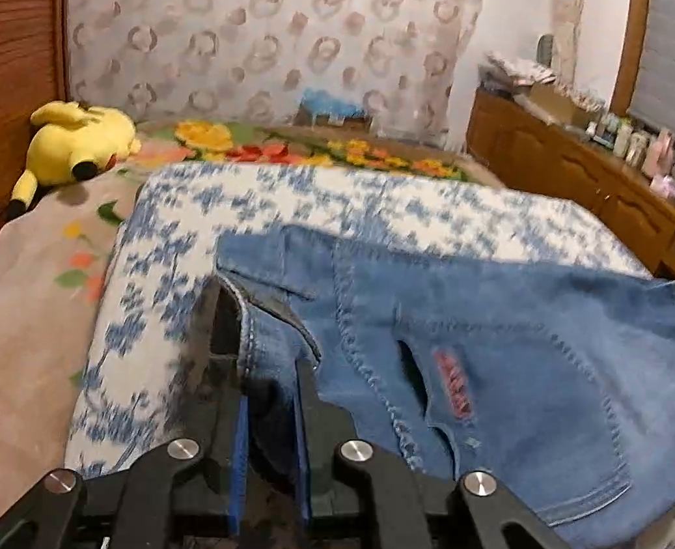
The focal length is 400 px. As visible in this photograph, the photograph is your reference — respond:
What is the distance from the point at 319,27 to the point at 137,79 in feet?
3.11

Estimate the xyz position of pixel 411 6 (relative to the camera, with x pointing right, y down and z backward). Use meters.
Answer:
(0.443, -1.372, -1.750)

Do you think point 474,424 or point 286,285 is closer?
point 474,424

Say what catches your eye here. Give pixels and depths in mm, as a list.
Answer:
- yellow plush toy (80,143): 710 mm
- small red label (452,383): 201 mm
- blue-and-white floral cover (346,202): 412 mm

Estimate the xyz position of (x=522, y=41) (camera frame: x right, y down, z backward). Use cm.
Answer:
(117.1, -136.6, -195.6)

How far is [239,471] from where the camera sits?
7.2 cm

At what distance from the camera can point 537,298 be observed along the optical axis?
0.28 meters

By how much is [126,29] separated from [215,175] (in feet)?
5.76

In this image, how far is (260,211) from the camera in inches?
14.40

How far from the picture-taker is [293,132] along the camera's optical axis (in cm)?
138.1

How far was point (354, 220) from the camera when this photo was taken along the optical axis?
1.263ft

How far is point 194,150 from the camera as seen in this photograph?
109.3cm

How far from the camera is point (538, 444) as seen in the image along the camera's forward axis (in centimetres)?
17.6

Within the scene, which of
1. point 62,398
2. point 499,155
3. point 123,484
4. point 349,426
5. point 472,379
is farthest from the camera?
point 499,155

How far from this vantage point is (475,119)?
2166 mm

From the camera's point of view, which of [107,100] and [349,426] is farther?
[107,100]

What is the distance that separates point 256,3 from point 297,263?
1.91 m

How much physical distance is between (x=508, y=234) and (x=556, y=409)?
279 mm
